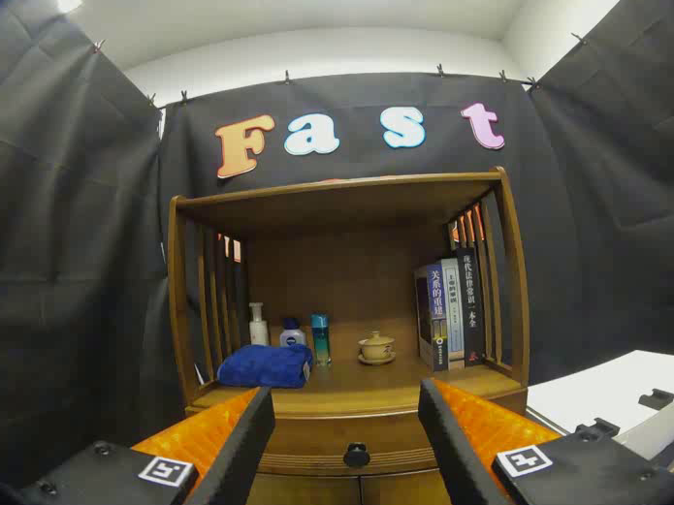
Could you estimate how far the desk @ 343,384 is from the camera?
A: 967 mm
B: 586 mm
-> B: 586 mm
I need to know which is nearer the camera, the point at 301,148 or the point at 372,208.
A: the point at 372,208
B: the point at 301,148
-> A: the point at 372,208
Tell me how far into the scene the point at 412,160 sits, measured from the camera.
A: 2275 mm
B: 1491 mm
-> B: 1491 mm
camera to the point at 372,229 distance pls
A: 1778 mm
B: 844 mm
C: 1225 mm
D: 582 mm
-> B: 844 mm
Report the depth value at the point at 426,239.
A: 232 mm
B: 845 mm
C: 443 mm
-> B: 845 mm
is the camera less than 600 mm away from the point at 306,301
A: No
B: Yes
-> A: No
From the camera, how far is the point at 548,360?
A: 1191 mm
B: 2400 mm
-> A: 1191 mm
